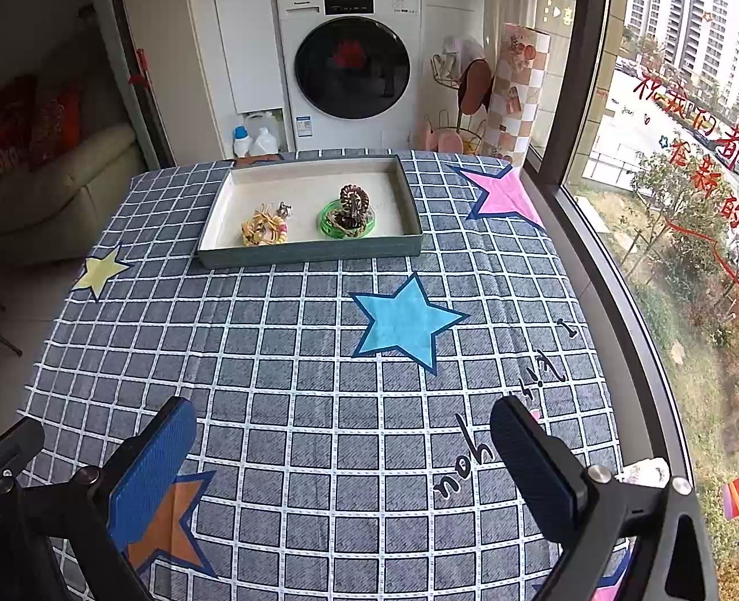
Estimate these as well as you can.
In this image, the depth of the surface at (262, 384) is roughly 341 millimetres.
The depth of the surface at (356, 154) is 608 millimetres.
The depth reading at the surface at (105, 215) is 1070 millimetres.
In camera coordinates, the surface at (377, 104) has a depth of 1406 millimetres.
